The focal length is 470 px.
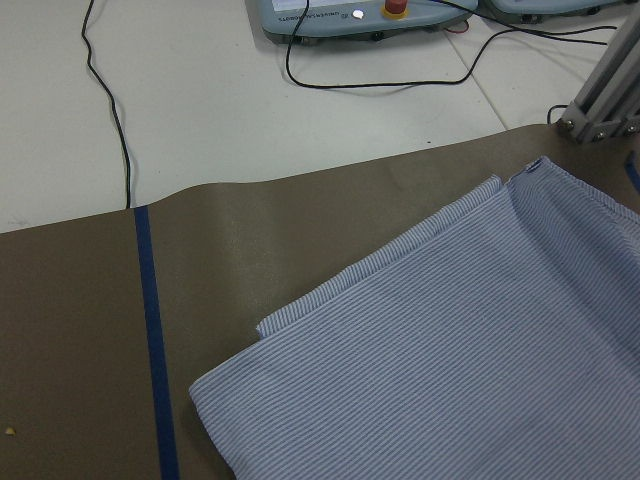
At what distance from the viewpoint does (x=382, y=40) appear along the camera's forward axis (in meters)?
0.636

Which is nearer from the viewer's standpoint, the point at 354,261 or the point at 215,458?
the point at 215,458

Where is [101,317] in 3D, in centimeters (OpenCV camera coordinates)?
(-14.6, 5.0, 31.1)

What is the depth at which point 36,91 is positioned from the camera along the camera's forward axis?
0.562 metres

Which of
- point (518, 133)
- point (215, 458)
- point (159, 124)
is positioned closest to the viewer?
point (215, 458)

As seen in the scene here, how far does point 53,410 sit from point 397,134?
437 mm

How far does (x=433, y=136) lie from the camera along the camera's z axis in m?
0.553

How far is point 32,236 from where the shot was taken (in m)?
0.340

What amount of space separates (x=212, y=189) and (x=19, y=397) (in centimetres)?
18.7

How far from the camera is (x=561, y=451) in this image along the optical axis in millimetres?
279

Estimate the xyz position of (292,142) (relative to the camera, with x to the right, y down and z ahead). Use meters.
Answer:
(-0.032, -0.116, 0.538)

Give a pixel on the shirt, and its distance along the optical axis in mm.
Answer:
[479,370], 302 mm

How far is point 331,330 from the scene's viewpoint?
31.2 centimetres

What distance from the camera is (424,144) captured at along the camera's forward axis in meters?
0.547

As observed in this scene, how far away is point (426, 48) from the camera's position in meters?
0.631

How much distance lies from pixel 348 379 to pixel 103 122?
1.408ft

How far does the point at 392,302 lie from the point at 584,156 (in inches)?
8.78

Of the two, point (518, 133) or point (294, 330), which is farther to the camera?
point (518, 133)
